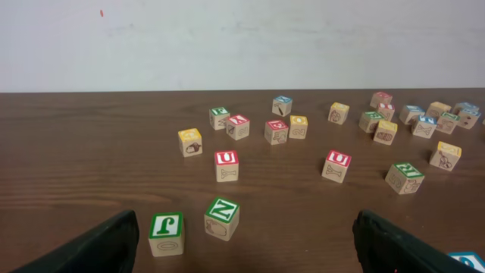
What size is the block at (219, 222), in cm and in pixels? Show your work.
Physical size ≈ 4.2 cm
Edges: (214, 236), (230, 200)
Size in the image = √((230 − 214)² + (236 − 200)²) = 39 px
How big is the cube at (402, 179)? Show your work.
Physical size ≈ 4.0 cm
Edges: (394, 190), (413, 166)
Size in the image = √((413 − 394)² + (190 − 166)²) = 31 px
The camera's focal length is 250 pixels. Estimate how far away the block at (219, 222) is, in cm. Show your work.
Depth = focal length × physical size ÷ size in the image = 250 × 4.2 ÷ 39 = 26.9 cm
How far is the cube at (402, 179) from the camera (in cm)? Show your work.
Depth = focal length × physical size ÷ size in the image = 250 × 4.0 ÷ 31 = 32.3 cm
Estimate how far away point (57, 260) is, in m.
0.061
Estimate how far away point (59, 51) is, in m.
0.517
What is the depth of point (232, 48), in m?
0.562
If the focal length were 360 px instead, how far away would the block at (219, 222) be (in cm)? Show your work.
Depth = focal length × physical size ÷ size in the image = 360 × 4.2 ÷ 39 = 38.8 cm
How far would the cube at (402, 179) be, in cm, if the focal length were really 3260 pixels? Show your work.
Depth = focal length × physical size ÷ size in the image = 3260 × 4.0 ÷ 31 = 420.6 cm
